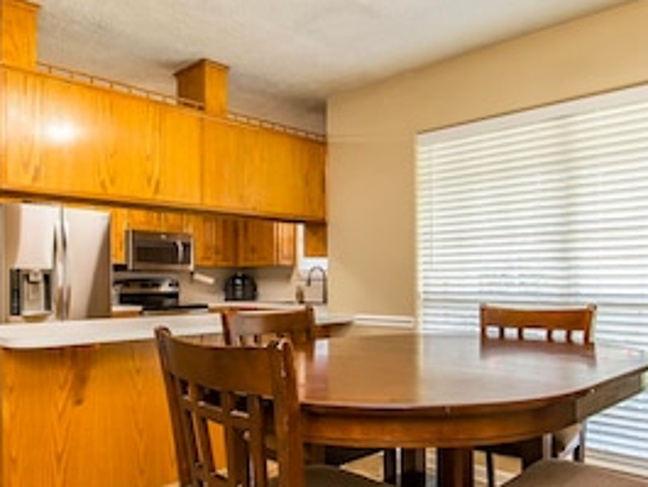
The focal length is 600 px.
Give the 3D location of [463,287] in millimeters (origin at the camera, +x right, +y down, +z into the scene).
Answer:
(817, 276, 3476)

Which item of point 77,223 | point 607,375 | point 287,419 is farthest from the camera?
point 77,223

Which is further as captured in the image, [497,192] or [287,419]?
[497,192]

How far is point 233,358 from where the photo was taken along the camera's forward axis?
1.11 meters

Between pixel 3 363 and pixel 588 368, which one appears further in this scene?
pixel 3 363

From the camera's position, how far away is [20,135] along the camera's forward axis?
2928 mm

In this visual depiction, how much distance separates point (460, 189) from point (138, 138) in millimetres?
1875

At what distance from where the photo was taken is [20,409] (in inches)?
103

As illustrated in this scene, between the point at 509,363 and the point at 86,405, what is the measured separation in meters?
2.05

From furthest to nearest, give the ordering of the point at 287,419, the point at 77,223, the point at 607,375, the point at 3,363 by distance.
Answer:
the point at 77,223 > the point at 3,363 > the point at 607,375 > the point at 287,419

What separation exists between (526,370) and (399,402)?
618 mm

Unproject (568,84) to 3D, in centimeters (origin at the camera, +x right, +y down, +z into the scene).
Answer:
(123, -78, 306)

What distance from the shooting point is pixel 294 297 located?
5.38 meters

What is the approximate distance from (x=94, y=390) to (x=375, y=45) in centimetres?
236

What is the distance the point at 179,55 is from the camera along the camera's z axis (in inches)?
140

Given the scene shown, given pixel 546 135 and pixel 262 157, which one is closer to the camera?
pixel 546 135

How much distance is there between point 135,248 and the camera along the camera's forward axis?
4.79 metres

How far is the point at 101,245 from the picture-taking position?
407 centimetres

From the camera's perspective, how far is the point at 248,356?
1089mm

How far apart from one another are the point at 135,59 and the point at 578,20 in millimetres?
2438

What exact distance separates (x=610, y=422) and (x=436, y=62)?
2.23 metres

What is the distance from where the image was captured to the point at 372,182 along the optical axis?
4034mm

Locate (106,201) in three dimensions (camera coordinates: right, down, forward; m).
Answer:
(-1.22, -0.21, 3.36)
